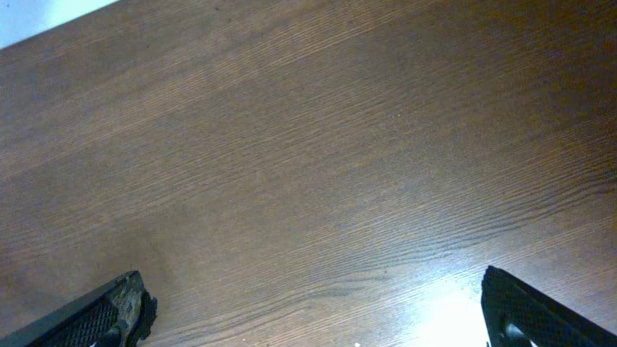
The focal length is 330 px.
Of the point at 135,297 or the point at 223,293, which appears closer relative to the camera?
the point at 135,297

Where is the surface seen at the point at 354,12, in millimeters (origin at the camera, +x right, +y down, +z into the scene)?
(53, -188, 378)

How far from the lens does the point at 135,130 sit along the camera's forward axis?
38.0cm

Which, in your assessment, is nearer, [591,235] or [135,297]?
[135,297]

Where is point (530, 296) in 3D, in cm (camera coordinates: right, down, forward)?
(5.1, 2.9, 7.6)

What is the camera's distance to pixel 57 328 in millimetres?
61

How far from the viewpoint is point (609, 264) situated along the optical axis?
1.224ft

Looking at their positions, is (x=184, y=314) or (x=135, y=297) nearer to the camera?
(x=135, y=297)

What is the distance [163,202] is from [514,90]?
42.7 cm

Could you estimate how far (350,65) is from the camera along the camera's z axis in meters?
0.377

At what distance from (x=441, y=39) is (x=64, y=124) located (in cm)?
45.8

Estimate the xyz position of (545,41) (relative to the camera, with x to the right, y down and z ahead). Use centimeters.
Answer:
(27.2, -15.2, 37.5)

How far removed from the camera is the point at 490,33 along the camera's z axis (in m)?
0.376

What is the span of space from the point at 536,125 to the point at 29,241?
612mm

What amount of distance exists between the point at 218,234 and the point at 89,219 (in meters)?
0.157

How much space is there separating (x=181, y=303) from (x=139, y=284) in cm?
33.1

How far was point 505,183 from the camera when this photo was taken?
374mm

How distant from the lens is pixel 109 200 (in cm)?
37.9

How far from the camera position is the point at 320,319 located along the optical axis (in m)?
0.376

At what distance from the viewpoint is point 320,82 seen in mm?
377

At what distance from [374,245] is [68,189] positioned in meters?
0.368
